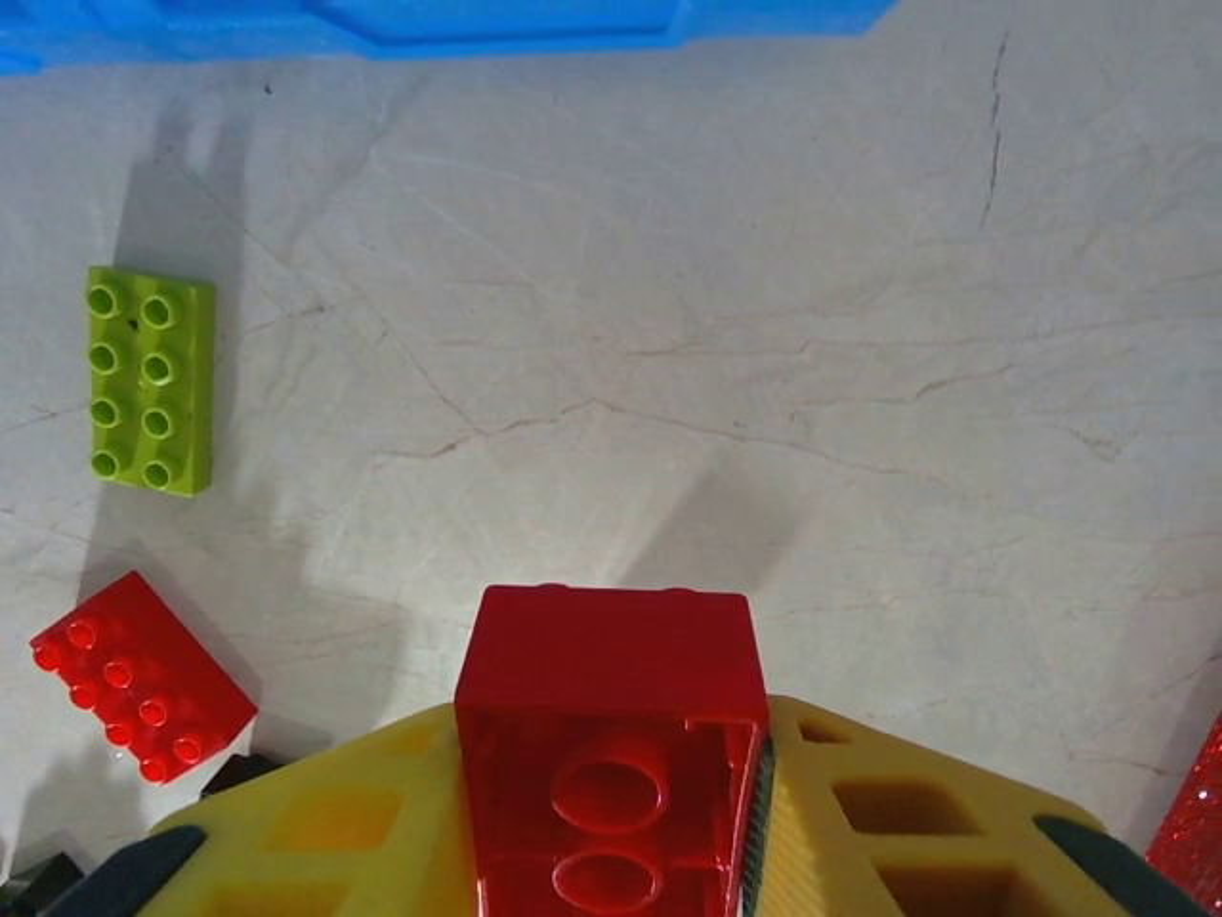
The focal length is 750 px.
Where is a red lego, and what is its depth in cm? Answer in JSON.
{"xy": [613, 705], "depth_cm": 7.5}
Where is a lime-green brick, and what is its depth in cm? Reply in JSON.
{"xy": [149, 323], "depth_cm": 20.5}
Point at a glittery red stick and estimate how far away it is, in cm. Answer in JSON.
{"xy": [1186, 851], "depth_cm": 22.2}
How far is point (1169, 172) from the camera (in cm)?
18.7
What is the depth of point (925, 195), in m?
0.194
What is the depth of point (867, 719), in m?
0.240
